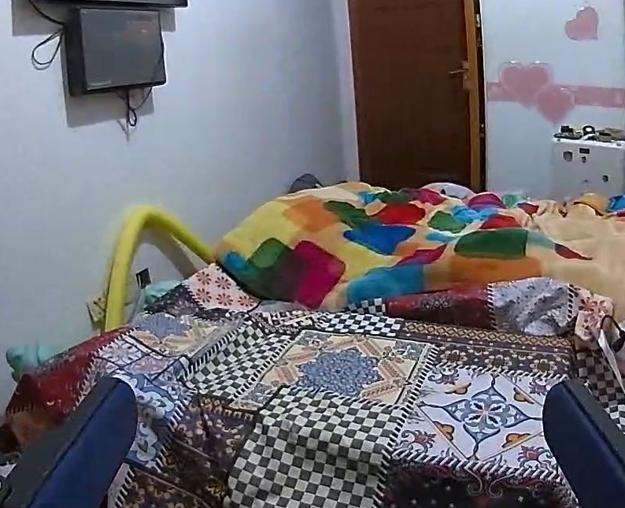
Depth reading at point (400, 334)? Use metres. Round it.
Maybe 0.8m.

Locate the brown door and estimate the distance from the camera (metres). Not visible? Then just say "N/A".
(414, 44), 2.9m

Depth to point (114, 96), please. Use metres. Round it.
It's 1.6m away.

